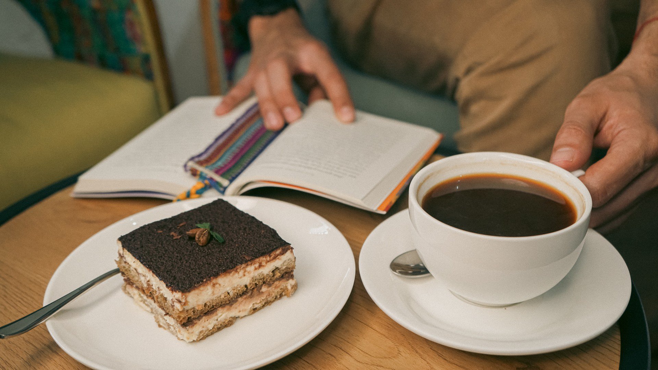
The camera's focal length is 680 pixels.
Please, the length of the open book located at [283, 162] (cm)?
about 28.5 centimeters
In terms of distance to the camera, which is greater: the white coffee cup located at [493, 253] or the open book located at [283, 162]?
the open book
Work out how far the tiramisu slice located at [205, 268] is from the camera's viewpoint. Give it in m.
about 0.369 meters
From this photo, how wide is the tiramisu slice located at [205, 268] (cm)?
about 7.3 centimeters
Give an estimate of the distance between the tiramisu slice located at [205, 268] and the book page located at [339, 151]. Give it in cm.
about 19.9 centimeters
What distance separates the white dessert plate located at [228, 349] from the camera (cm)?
about 36.1 centimeters
